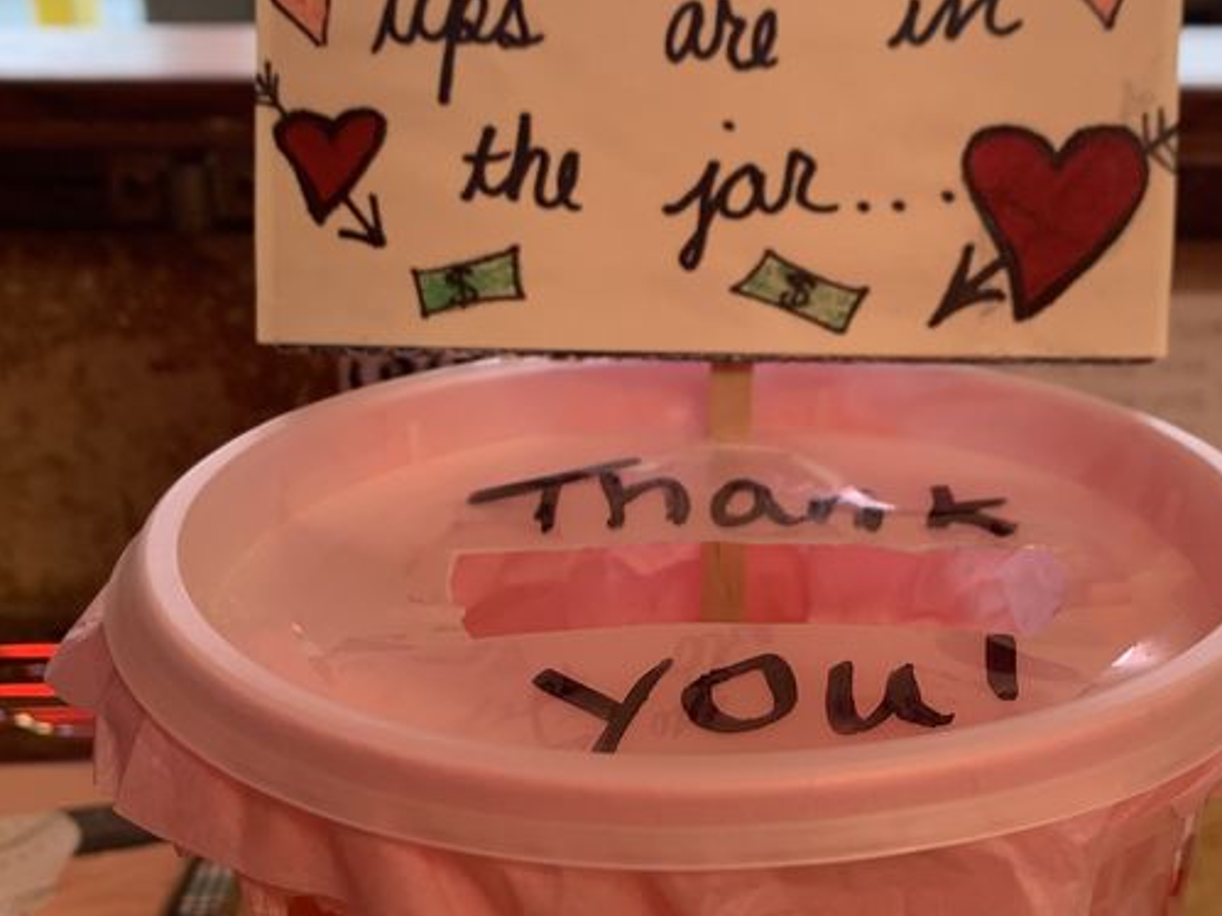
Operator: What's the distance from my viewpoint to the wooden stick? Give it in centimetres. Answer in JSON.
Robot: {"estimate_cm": 27.3}
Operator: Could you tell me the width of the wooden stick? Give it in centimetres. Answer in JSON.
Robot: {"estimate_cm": 0.4}
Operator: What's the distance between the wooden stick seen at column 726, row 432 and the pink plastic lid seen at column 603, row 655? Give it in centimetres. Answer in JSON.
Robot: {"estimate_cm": 3.7}
